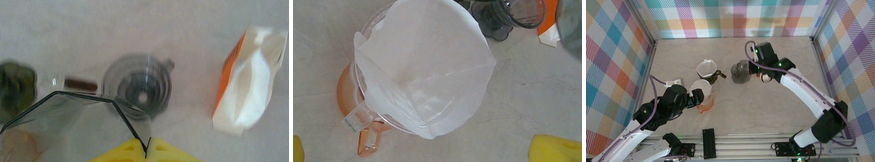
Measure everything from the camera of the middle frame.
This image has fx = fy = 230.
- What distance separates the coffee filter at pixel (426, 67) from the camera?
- Approx. 199 mm.
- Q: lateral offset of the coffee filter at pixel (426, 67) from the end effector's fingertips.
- Right by 10 mm.
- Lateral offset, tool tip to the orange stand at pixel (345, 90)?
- Left by 90 mm.
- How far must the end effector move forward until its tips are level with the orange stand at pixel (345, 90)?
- Approx. 182 mm.
